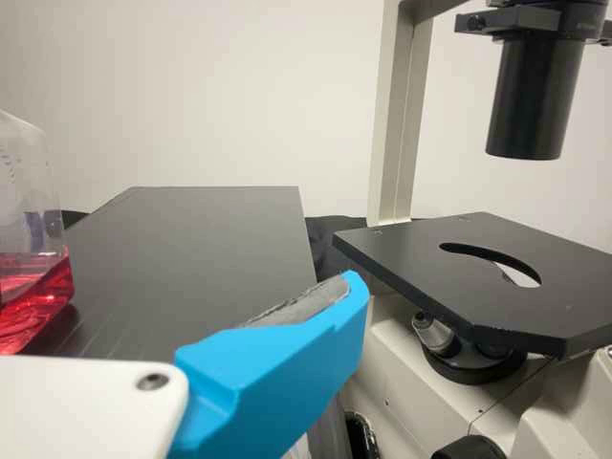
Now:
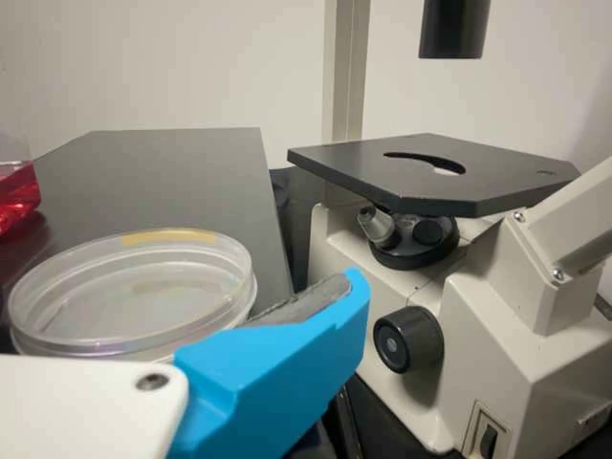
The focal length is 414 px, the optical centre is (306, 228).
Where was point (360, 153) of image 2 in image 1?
[412, 243]
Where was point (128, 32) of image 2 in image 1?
[173, 83]
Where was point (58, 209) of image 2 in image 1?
[91, 301]
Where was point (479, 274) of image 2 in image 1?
[562, 413]
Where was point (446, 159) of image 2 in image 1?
[514, 258]
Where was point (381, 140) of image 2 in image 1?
[432, 221]
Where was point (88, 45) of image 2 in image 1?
[134, 94]
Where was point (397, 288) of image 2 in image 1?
[457, 408]
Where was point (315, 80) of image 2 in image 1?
[353, 132]
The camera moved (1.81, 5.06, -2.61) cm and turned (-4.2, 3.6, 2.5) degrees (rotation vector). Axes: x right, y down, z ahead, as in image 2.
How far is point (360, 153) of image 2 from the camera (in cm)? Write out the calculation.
Match in image 1: (412, 243)
Lens distortion: small
Corrected for the turn = (412, 243) rotated by (4.2, -3.6, -2.5) degrees = (385, 209)
Parallax in y = 209 - 153 = 56 px
Pixels from centre = 209 - 228 = -19 px
Depth = (focal length * move down - pixels from centre * move ahead) / parallax = (414 * 5.06 - (-19) * (-2.61)) / 56 = (2094.84 - 49.59) / 56 = 2045.25 / 56 = 36.5 cm
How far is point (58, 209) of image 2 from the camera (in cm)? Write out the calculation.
Match in image 1: (91, 301)
Lens distortion: small
Corrected for the turn = (91, 301) rotated by (4.2, -3.6, -2.5) degrees = (62, 282)
Parallax in y = 282 - 209 = 73 px
Pixels from centre = 282 - 228 = 54 px
Depth = (focal length * move down - pixels from centre * move ahead) / parallax = (414 * 5.06 - 54 * (-2.61)) / 73 = (2094.84 - (-140.94)) / 73 = 2235.78 / 73 = 30.6 cm
